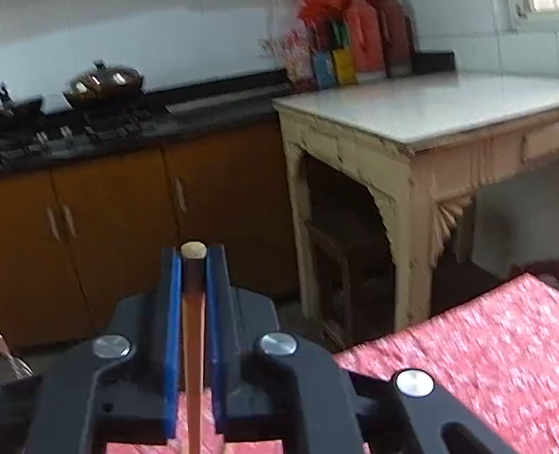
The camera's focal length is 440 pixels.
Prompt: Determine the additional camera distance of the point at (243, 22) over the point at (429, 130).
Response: 3.6 feet

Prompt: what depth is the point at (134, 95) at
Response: 4.9 feet

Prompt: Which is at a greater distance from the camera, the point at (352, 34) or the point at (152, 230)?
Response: the point at (352, 34)

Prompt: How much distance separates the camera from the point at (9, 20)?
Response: 4.9 feet

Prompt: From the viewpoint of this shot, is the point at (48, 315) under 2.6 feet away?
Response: nope

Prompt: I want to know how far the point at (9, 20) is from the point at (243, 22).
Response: 3.5 feet

